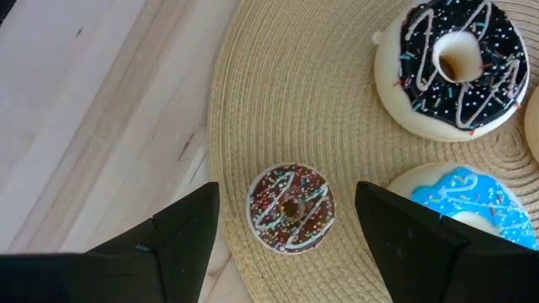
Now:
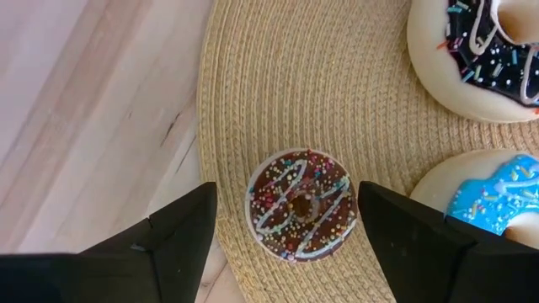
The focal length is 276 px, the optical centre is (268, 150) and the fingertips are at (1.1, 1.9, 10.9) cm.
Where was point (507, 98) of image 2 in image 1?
[447, 123]
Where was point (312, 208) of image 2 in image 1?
[299, 210]
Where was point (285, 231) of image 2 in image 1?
[277, 228]
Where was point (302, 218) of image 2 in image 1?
[291, 218]
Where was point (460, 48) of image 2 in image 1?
[410, 85]
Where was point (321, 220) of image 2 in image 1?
[306, 219]
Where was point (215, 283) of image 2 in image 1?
[222, 271]
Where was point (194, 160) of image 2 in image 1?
[204, 172]
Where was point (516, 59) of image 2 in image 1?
[451, 94]
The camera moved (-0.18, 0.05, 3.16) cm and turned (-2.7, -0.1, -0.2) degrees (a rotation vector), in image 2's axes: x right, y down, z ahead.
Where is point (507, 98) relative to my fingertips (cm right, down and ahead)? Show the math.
In image 1: (447, 123)
Lens distortion: small
With the camera's turn undone = (447, 123) rotated by (2.7, 0.1, 0.2) degrees = (449, 110)
Parallax in x = 449 - 507 = -58 px
Pixels from centre = 449 - 268 = 181 px
Depth = (focal length · move right - pixels from centre · move ahead) / parallax = (276 · (-0.18) - 181 · 3.16) / (-58) = (-49.68 - 571.96) / (-58) = -621.64 / (-58) = 10.7 cm
Right of the camera = (x - centre x) · depth / focal length = (507 - 268) · 10.7 / 276 = 9.3 cm
Down from the camera = (y - centre y) · depth / focal length = (98 - 150) · 10.7 / 276 = -2.0 cm
From the fingertips = (right, down, depth) - fingertips = (9.3, -2.0, 10.7) - (1.1, 1.9, 10.9) = (8.2, -3.9, -0.2) cm
Would closing now pinch that exact spot? no
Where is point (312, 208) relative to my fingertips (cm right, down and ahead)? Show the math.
In image 1: (299, 210)
Lens distortion: small
With the camera's turn undone = (299, 210) rotated by (2.7, 0.1, 0.2) degrees = (299, 197)
Parallax in x = 299 - 312 = -13 px
Pixels from centre = 299 - 268 = 31 px
Depth = (focal length · move right - pixels from centre · move ahead) / parallax = (276 · (-0.18) - 31 · 3.16) / (-13) = (-49.68 - 97.96) / (-13) = -147.64 / (-13) = 11.4 cm
Right of the camera = (x - centre x) · depth / focal length = (312 - 268) · 11.4 / 276 = 1.8 cm
Down from the camera = (y - centre y) · depth / focal length = (208 - 150) · 11.4 / 276 = 2.4 cm
From the fingertips = (right, down, depth) - fingertips = (1.8, 2.4, 11.4) - (1.1, 1.9, 10.9) = (0.7, 0.5, 0.5) cm
Would closing now pinch that exact spot? yes
